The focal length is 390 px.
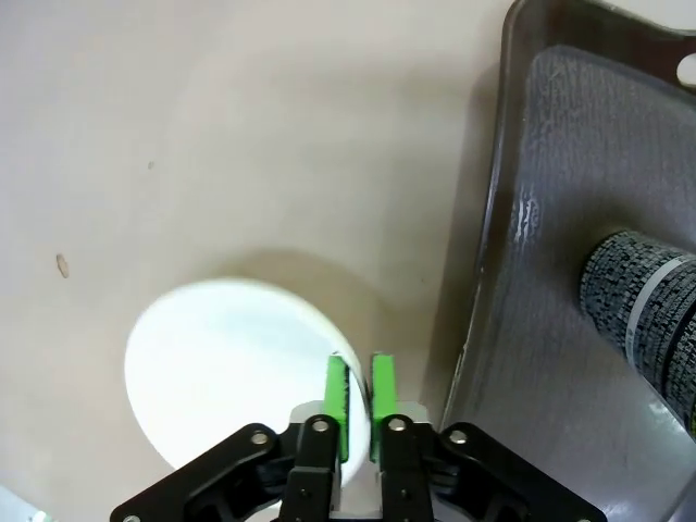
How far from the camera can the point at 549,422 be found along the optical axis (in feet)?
0.648

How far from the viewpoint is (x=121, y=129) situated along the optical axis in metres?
0.174

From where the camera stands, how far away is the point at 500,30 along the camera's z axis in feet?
0.474

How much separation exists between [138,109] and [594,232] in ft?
0.769

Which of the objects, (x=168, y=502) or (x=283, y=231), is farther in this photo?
(x=283, y=231)

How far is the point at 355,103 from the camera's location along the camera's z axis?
16.2 centimetres

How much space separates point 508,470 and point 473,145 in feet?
0.430

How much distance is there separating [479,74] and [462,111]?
0.019m

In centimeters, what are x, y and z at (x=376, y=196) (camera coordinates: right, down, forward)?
(1.0, -3.3, 17.3)

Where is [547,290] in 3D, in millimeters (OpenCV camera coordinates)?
(94, 10, 176)

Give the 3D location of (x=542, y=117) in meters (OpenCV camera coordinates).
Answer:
(0.084, -0.068, 0.153)

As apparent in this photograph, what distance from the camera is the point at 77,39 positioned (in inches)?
6.26

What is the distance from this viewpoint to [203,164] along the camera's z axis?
176 millimetres

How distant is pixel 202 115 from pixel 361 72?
7.7 cm

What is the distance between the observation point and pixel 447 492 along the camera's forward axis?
0.302 feet

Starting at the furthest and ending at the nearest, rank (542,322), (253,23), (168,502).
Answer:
(542,322) > (253,23) > (168,502)

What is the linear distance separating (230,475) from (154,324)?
0.101m

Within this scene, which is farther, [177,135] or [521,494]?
[177,135]

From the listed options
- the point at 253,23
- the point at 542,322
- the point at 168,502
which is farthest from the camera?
the point at 542,322

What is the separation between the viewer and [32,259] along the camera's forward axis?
203mm

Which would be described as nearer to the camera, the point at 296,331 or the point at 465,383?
the point at 296,331

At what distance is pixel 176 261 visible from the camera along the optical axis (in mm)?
192

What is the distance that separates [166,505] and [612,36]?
229mm
